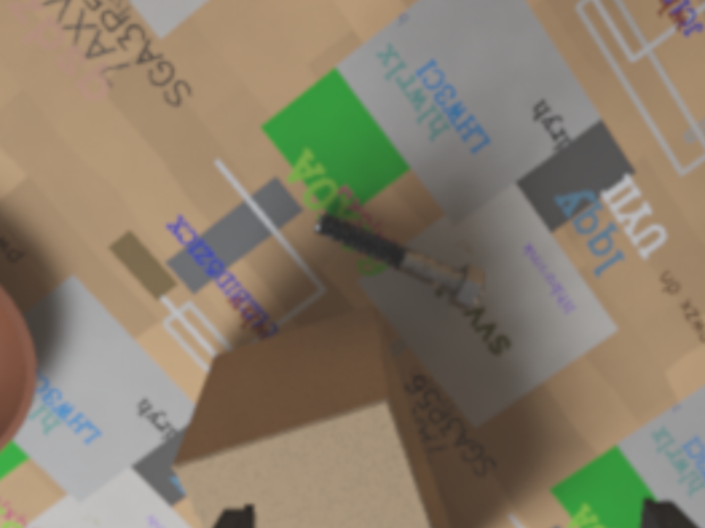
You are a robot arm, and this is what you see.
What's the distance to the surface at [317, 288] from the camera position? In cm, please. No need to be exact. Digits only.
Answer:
26
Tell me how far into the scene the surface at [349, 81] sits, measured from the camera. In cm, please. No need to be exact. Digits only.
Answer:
24
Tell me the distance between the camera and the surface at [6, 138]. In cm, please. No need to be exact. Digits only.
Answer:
25
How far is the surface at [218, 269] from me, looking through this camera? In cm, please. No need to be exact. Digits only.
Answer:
26
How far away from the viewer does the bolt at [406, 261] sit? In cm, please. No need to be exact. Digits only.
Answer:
25
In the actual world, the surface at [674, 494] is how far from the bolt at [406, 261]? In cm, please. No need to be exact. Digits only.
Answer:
13
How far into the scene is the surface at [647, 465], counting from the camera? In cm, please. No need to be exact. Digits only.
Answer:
28
